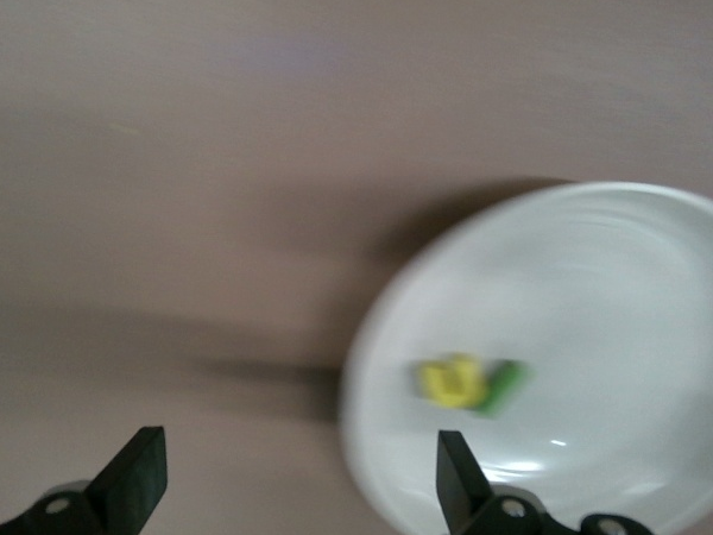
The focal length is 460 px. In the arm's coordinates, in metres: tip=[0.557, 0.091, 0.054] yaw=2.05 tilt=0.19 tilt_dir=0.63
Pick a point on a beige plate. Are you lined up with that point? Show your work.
Beige plate: at (618, 283)
Where the gripper would land: (308, 360)
Gap right in the picture ≈ 0.142 m
Gap up in the picture ≈ 0.039 m
Picture right, in the arm's axes = (cos(yaw), sin(yaw)) = (cos(2.05), sin(2.05)) = (-0.461, 0.887)
Picture up, in the arm's axes = (-sin(yaw), cos(yaw)) = (-0.887, -0.461)
Move = gap right × picture right + gap up × picture up = 0.142 × (-0.461, 0.887) + 0.039 × (-0.887, -0.461) = (-0.100, 0.108) m
Goal = tip + move = (0.557, 0.091) + (-0.100, 0.108) = (0.457, 0.199) m
Distance to move = √((-0.100)² + 0.108²) = 0.147 m
Lined up (within 0.02 m)? 0.147 ≥ 0.02, so no
